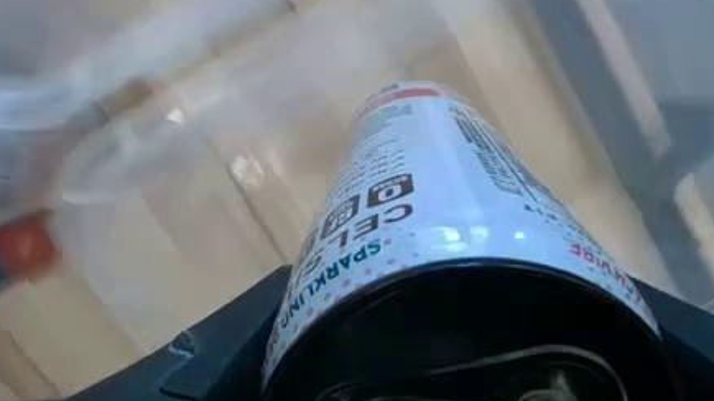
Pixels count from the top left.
ok so the point at (683,217) and the point at (395,398), which one is further away from the camera in this shot
point at (683,217)
depth from camera for the gripped can near (445,222)
Use millimeters. Digits only.
71
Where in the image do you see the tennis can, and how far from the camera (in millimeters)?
Not found
Can you measure the point at (667,283) to the point at (412,324), in millimeters? Digits only.
363
